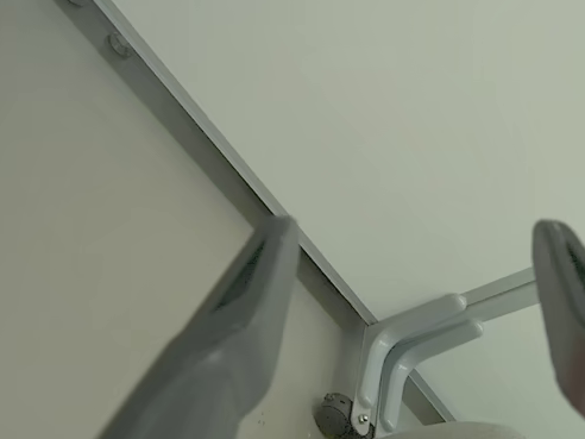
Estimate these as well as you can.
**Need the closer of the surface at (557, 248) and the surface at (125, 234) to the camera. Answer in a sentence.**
Looking at the surface at (557, 248) and the surface at (125, 234), what sits nearer the lens is the surface at (557, 248).

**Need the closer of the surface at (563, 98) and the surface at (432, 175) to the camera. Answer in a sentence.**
Looking at the surface at (563, 98) and the surface at (432, 175), what sits nearer the lens is the surface at (563, 98).

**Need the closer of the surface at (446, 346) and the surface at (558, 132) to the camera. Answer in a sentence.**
Looking at the surface at (446, 346) and the surface at (558, 132), what sits nearer the lens is the surface at (558, 132).

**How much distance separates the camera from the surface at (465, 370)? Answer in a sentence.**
Judging by eye, the surface at (465, 370) is 1032 millimetres from the camera.

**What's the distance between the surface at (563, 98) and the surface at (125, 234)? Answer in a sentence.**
Measured in 3D, the distance from the surface at (563, 98) to the surface at (125, 234) is 576 millimetres.

